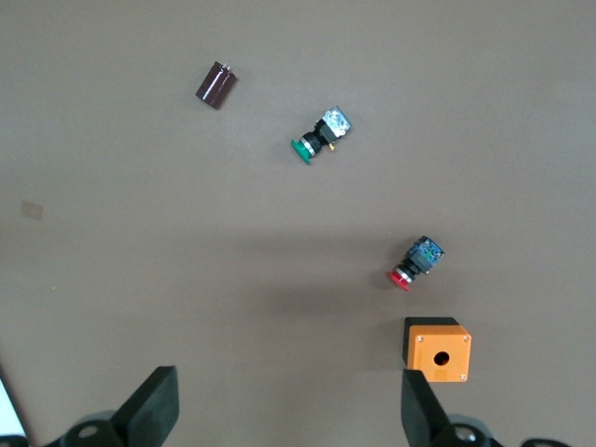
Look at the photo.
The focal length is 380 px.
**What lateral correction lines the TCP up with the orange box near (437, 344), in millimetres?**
179 mm to the right, more or less.

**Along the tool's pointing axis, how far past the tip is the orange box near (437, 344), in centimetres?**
I'd say 34.7 cm.

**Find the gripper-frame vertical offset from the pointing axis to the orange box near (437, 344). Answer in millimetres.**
Move the gripper 128 mm down.

